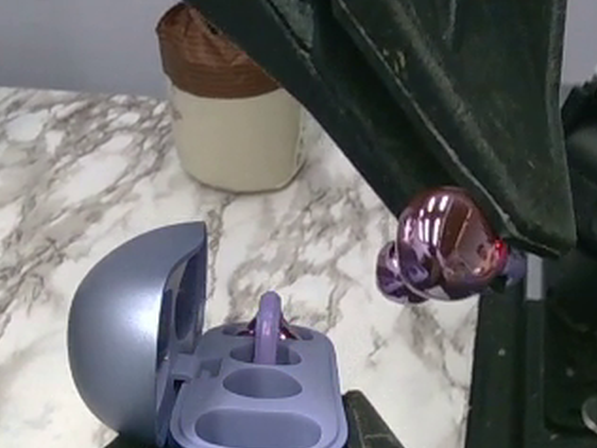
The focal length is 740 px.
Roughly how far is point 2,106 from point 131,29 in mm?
150

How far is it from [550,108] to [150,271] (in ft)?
0.244

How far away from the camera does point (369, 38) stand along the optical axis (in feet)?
0.396

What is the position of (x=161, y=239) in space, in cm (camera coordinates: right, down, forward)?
(-2.2, 0.3, 12.1)

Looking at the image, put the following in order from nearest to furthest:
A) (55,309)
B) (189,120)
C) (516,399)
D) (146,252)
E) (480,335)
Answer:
(146,252) < (516,399) < (480,335) < (55,309) < (189,120)

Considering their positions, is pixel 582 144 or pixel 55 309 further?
pixel 55 309

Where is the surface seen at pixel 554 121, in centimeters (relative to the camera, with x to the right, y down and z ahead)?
(4.4, -1.7, 13.0)

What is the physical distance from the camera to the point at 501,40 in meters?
0.136

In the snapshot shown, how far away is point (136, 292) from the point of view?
0.102 metres

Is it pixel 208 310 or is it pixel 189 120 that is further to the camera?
pixel 189 120

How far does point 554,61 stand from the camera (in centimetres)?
13.4

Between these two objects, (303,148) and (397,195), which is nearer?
(397,195)

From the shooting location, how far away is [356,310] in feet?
1.622

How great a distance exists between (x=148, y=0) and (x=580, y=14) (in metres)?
0.400

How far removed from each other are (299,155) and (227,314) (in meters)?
0.168

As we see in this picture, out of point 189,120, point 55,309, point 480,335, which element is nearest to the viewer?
point 480,335

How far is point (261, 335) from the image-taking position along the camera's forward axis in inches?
5.22

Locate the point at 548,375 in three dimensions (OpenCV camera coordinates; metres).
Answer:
(0.149, 0.090, 0.433)

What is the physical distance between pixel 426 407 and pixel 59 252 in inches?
11.87

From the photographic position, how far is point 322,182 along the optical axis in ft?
2.032

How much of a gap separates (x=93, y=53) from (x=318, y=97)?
71.4 cm

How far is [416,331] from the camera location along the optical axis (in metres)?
0.477

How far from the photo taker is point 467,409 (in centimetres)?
42.6
